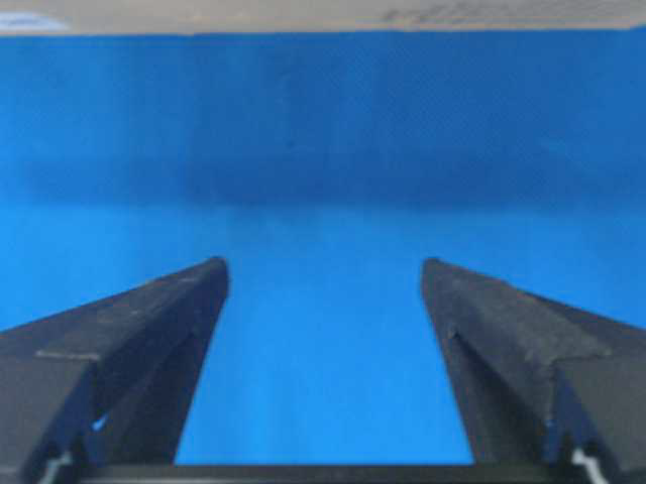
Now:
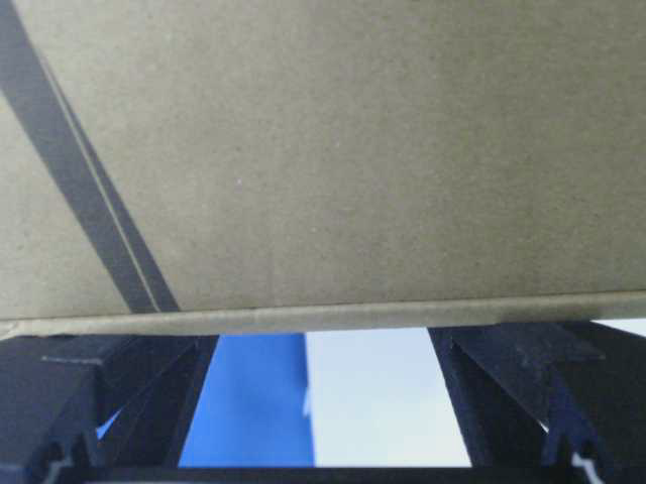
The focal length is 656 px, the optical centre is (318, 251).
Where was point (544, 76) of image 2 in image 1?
out of view
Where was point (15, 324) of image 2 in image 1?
out of view
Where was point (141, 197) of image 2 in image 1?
out of view
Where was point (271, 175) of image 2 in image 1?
out of view
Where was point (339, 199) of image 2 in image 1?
out of view
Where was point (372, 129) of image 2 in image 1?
out of view
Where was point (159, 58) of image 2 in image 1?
out of view
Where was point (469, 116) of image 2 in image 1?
out of view
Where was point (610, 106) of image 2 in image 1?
out of view
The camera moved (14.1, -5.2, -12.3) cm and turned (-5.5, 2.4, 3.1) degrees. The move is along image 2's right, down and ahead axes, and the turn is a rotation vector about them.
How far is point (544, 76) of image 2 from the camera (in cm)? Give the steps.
Same point in image 1: out of view, so can't triangulate
Estimated depth ≈ 8.8 cm
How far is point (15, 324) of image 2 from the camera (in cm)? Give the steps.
Same point in image 1: out of view, so can't triangulate
Estimated depth ≈ 10.8 cm
